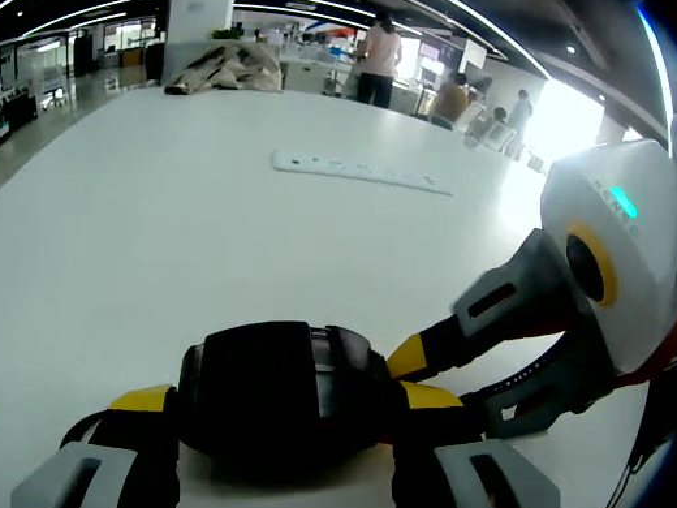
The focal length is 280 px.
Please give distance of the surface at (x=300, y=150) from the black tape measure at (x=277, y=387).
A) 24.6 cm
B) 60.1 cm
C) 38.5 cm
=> C)
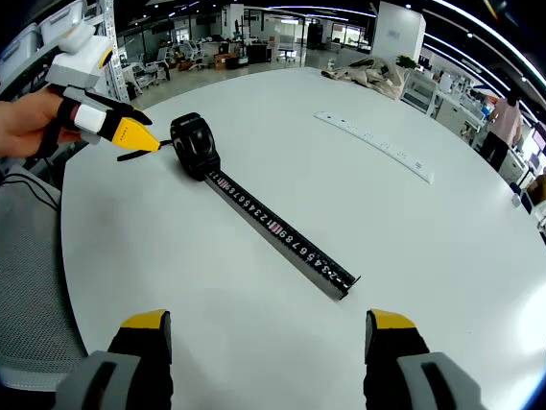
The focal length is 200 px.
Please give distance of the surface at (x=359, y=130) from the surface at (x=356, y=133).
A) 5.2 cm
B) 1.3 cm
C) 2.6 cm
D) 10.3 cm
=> C)
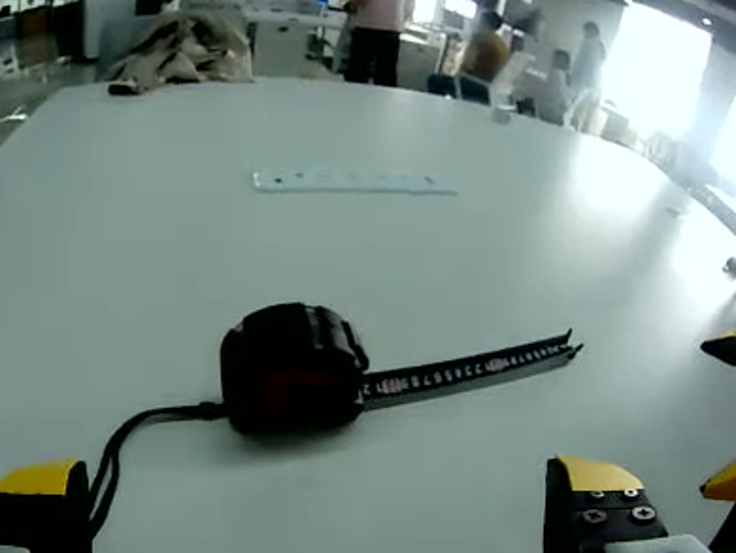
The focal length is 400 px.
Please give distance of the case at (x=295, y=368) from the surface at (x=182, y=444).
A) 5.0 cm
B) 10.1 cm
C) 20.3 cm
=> B)
